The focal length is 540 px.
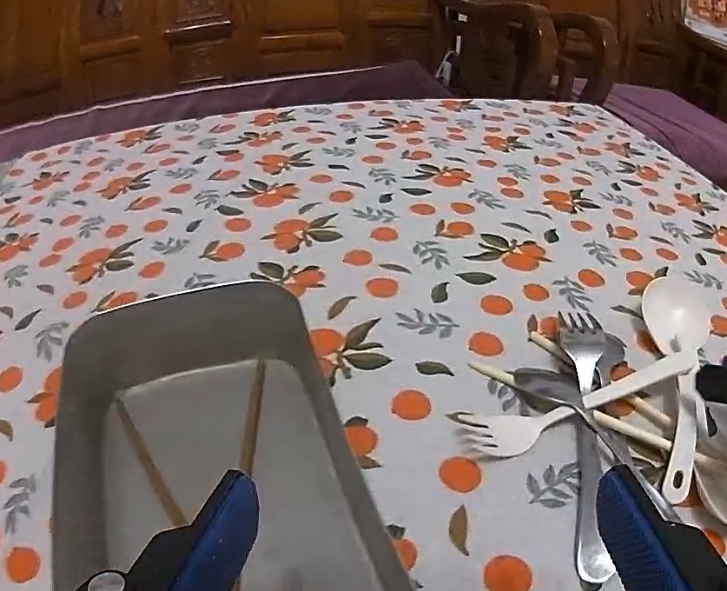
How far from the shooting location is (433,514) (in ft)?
0.743

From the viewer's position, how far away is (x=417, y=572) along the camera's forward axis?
20.4 centimetres

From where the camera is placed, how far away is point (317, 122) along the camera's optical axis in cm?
61.6

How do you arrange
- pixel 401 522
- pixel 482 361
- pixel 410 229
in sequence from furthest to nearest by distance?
1. pixel 410 229
2. pixel 482 361
3. pixel 401 522

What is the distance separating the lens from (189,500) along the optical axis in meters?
0.228

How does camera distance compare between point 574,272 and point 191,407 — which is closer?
point 191,407

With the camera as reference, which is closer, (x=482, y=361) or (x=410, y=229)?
(x=482, y=361)

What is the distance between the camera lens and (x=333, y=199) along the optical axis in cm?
46.1

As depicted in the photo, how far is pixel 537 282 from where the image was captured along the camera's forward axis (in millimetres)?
367

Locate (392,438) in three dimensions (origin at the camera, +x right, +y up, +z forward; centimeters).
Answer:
(1.4, -7.2, 26.2)

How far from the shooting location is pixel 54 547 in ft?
0.501

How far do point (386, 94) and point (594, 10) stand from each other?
0.752 meters

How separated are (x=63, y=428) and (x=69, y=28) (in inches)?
49.27

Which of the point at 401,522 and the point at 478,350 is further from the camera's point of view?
the point at 478,350

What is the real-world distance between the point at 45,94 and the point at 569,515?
1377 millimetres

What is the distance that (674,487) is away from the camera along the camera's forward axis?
0.224 metres

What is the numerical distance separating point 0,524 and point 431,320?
28.1 centimetres

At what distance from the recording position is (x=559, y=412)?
0.263 m

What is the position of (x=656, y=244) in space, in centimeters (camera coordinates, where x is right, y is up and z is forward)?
(25.5, 4.9, 41.9)

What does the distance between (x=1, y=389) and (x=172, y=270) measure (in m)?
0.150

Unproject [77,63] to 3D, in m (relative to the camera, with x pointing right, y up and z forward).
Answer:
(-0.706, 0.568, 1.079)

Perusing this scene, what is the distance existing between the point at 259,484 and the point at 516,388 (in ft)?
0.490

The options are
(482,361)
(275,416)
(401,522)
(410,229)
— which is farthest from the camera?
(410,229)
